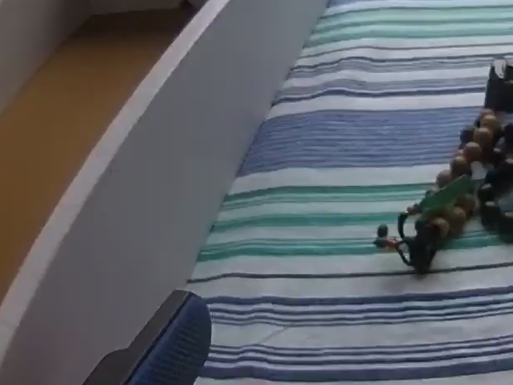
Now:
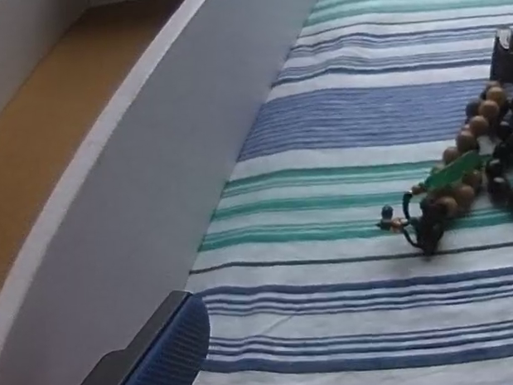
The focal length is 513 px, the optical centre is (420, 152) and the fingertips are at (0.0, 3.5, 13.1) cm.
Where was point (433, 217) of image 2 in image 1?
[426, 237]
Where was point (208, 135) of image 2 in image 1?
[210, 149]
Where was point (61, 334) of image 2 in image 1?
[65, 335]
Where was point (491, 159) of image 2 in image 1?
[483, 184]
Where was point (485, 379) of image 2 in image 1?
out of view
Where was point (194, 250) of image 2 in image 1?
[193, 260]
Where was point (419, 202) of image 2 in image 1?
[414, 222]
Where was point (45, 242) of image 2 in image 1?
[55, 245]
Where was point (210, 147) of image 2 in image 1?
[211, 161]
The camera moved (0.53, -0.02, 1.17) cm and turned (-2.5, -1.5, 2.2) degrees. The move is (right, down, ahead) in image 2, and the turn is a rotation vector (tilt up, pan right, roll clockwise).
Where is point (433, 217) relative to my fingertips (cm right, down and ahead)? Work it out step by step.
Match in image 1: (426, 237)
Lens distortion: small
Without the rotation = (426, 237) rotated by (2.5, 1.5, -2.2) degrees = (442, 214)
Shift in x = 442 − 433 = 9 px, too small to triangulate
Estimated depth ≈ 24.8 cm
Right of the camera = (x − centre x) × depth / focal length = (433 − 420) × 24.8 / 513 = 0.6 cm
Down from the camera = (y − centre y) × depth / focal length = (217 − 152) × 24.8 / 513 = 3.1 cm
Offset = (right, down, depth) − fingertips = (0.6, 3.1, 24.8) − (0.0, 3.5, 13.1) = (0.6, -0.4, 11.7) cm
Between the fingers? no
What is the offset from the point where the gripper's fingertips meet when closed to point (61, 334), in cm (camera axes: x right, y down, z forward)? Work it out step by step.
Match in image 1: (65, 335)
Lens distortion: too large to triangulate
Estimated depth ≈ 15.4 cm
Right of the camera ≈ -13.9 cm
Down from the camera ≈ 7.1 cm
Offset = (right, down, depth) − fingertips = (-13.9, 7.1, 15.4) − (0.0, 3.5, 13.1) = (-13.9, 3.6, 2.3) cm
Between the fingers? no
